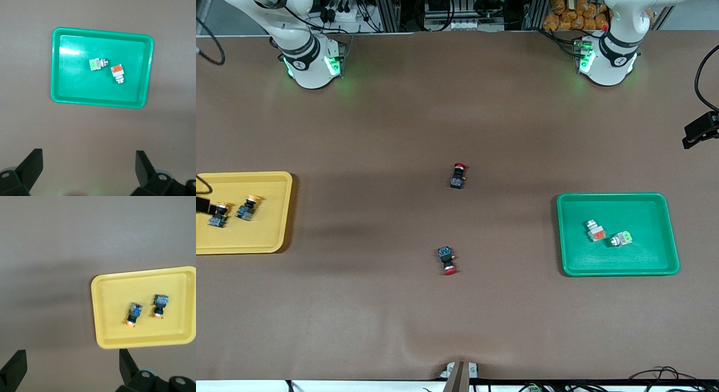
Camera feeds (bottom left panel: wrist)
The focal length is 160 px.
> Does the TCP fall short of the yellow tray at (x=115, y=302) after 50 centimeters along its heading? (yes/no)
no
> Find the left/right offset of the yellow tray at (x=115, y=302) relative to the tips of the gripper. (in centimeters) Reply in plain English.
To line the gripper up with the yellow tray at (x=115, y=302), it needs to move 12.4 centimeters right.
